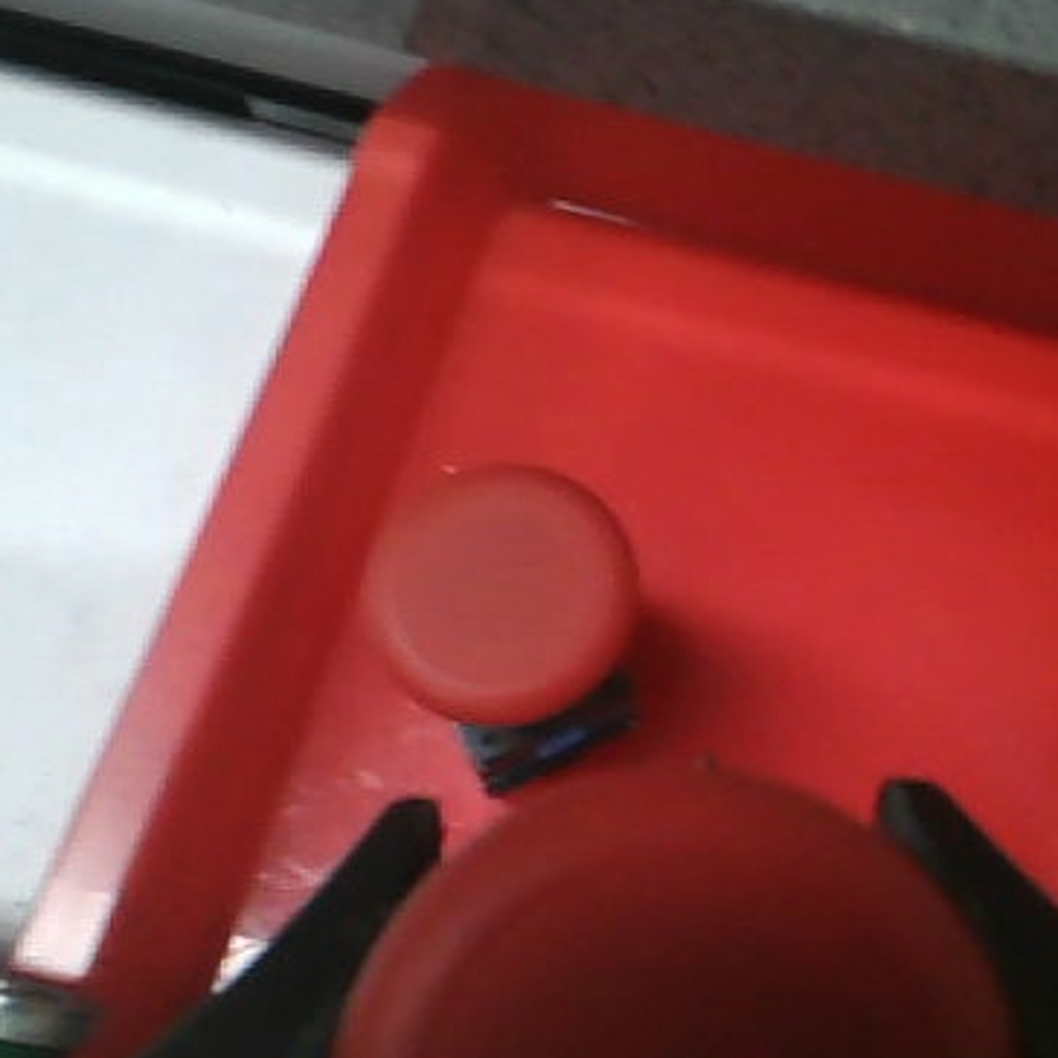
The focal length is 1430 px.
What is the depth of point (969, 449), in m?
0.291
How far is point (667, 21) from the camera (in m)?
0.226
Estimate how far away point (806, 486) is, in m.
0.286
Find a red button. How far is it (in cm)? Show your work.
Position in the image: (504, 571)
Edge pixels: (364, 594), (635, 594)
Apparent size = 635 - 364 = 271 px
Actual size ≈ 3.8 cm
Distance = focal length · actual size / apparent size = 1430 · 3.8 / 271 = 20.1 cm
